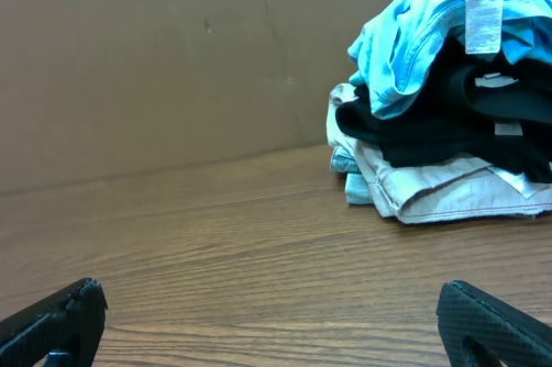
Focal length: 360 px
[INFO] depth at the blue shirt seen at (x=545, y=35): 28.9 centimetres.
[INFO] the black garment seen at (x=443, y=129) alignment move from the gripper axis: 16.2 centimetres right / 3.5 centimetres down.
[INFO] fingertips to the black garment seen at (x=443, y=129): 30.1 centimetres.
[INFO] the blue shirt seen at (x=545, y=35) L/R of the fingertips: Right.
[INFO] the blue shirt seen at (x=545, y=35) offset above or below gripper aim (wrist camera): 5.0 centimetres up.
